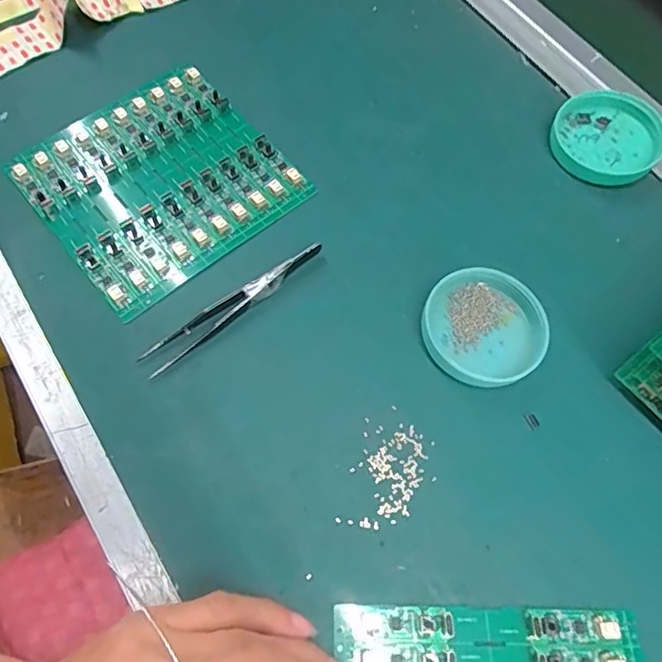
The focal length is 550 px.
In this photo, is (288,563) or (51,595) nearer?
(288,563)

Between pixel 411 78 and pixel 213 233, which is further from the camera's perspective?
pixel 411 78

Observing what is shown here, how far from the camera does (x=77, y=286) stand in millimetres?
297

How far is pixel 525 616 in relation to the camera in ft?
0.84

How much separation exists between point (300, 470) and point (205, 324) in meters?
0.09

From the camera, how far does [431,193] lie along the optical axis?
0.35 meters

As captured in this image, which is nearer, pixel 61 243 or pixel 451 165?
pixel 61 243

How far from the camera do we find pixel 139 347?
28.7cm

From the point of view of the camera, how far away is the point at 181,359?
28.8 centimetres

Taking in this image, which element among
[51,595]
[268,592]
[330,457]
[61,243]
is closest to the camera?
[268,592]

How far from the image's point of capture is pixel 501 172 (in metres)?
0.36

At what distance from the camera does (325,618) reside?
0.25 meters

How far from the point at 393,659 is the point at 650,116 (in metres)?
0.35

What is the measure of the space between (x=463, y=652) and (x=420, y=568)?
36 millimetres

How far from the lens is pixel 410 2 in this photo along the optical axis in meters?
0.41

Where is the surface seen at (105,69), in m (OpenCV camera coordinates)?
(-0.166, -0.192, 0.387)

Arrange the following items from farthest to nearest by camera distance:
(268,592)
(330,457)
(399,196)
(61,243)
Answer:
(399,196), (61,243), (330,457), (268,592)

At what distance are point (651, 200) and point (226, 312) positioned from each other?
27.5 cm

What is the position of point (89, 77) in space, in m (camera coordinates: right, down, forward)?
(-0.177, -0.186, 0.387)

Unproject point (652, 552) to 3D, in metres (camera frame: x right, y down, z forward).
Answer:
(0.151, 0.104, 0.273)

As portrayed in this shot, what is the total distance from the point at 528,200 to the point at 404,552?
22.5 cm

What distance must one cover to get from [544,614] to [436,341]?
13.5cm

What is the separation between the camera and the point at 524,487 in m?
0.28
